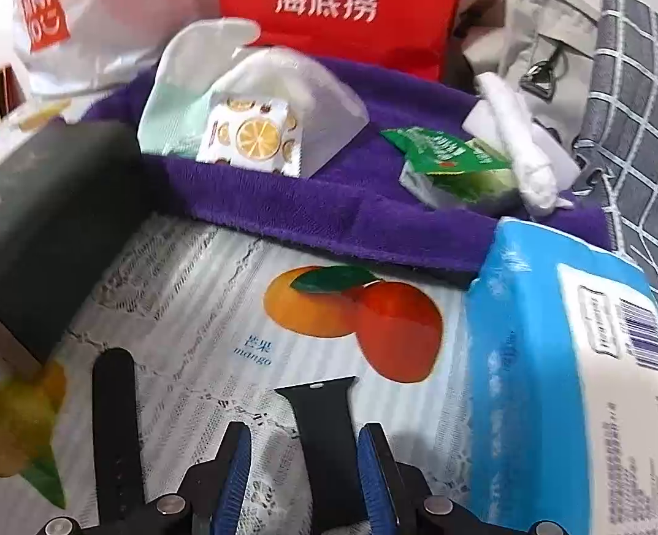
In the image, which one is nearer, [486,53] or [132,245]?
[132,245]

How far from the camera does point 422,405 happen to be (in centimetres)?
14.5

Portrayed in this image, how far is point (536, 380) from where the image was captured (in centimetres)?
9.7

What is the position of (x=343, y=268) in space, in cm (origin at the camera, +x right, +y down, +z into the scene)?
(0.7, 0.0, 18.7)

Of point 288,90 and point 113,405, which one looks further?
point 288,90

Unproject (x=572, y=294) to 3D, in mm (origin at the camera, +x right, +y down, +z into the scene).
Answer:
(87, 6, 115)

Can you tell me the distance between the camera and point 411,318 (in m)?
0.17

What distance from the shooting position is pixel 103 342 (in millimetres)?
147

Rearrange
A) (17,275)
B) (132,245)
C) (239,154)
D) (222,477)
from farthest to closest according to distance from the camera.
(239,154), (132,245), (17,275), (222,477)

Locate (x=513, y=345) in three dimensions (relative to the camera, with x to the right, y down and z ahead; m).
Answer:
(0.064, 0.024, 0.117)

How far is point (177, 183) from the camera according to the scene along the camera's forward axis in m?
0.18

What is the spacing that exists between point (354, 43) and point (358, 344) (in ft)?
0.95

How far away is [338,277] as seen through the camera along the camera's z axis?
18.3 centimetres

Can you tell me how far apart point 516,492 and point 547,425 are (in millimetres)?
22

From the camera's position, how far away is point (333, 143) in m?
0.24

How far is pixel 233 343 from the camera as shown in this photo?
15.5 cm

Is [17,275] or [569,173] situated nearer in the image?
[17,275]

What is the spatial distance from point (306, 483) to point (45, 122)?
41.1cm

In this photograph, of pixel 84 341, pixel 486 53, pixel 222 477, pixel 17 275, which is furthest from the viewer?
pixel 486 53

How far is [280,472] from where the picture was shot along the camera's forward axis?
0.12m

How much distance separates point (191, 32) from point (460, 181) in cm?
20.0

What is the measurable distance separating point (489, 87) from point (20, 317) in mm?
255

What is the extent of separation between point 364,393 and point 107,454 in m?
0.11
